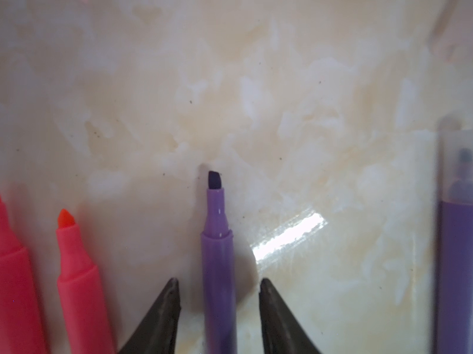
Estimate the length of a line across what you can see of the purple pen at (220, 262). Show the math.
Real span ≈ 1.5 cm
Opposite edges: (202, 263), (233, 262)
Span in pixels = √((233 - 202)² + (263 - 262)²) = 31 px
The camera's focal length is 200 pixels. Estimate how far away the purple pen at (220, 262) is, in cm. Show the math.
Depth = focal length × real span / span in pixels = 200 × 1.5 / 31 = 9.7 cm
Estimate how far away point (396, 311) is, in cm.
11.5
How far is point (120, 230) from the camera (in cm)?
9.4
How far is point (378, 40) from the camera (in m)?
0.100
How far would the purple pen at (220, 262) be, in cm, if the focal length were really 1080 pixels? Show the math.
Depth = focal length × real span / span in pixels = 1080 × 1.5 / 31 = 52.3 cm
